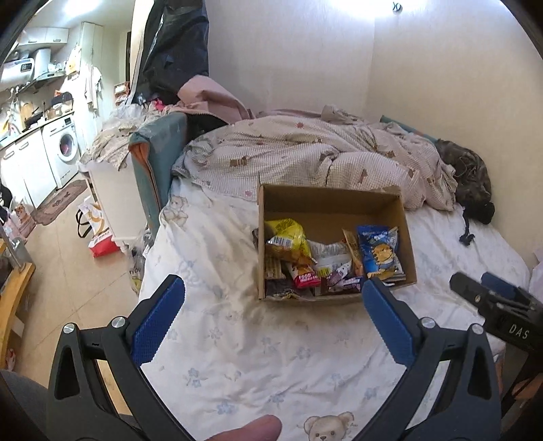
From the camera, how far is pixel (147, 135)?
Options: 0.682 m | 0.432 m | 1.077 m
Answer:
0.432 m
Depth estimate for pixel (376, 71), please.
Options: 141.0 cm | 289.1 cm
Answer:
141.0 cm
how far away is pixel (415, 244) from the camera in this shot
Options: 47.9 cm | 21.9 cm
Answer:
47.9 cm
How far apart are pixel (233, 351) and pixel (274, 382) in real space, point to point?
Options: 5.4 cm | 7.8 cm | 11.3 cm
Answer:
7.8 cm
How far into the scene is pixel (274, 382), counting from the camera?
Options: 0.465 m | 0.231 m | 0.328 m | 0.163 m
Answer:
0.231 m
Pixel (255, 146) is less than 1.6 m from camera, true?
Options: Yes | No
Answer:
Yes
